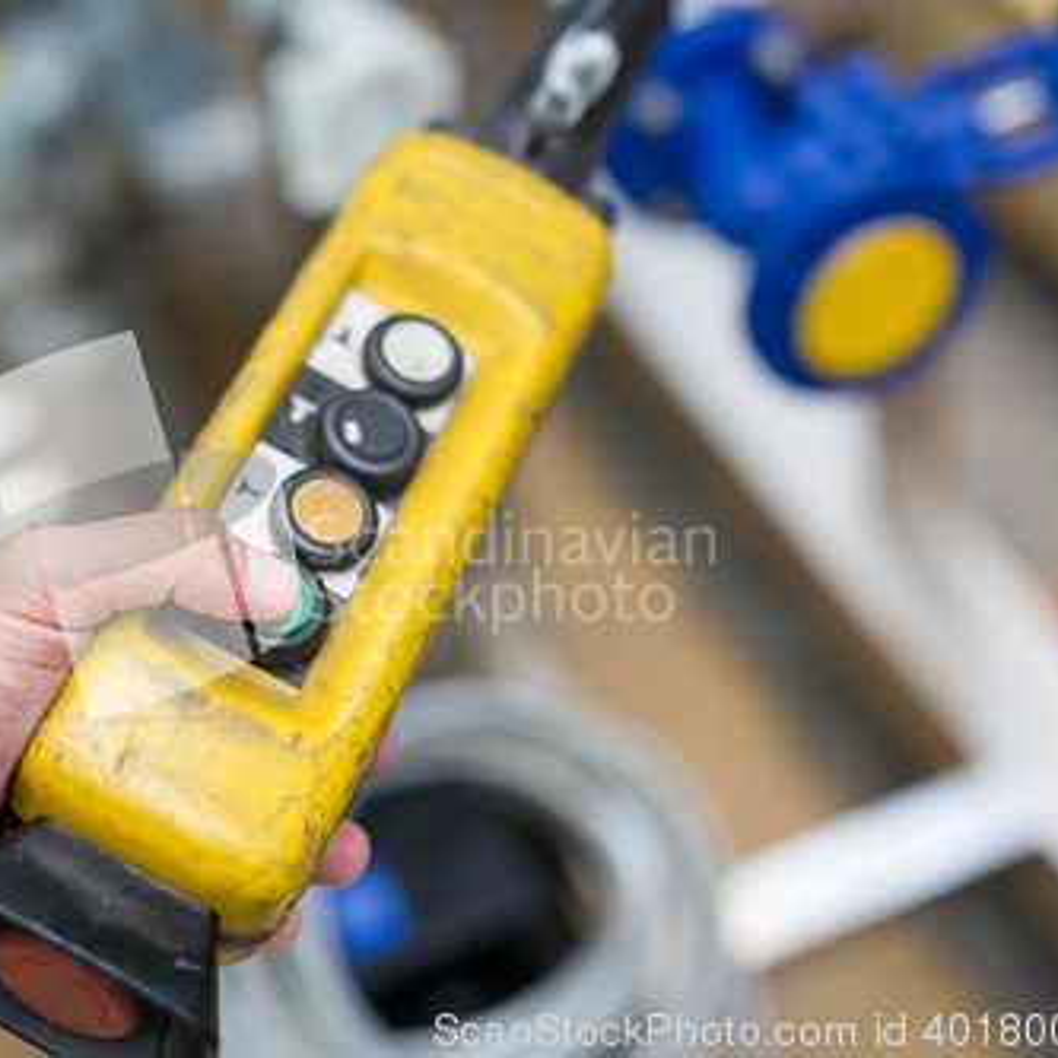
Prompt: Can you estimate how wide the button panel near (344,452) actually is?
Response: approx. 45 mm

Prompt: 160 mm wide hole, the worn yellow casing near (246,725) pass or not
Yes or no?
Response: yes

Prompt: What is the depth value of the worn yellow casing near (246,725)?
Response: approx. 402 mm

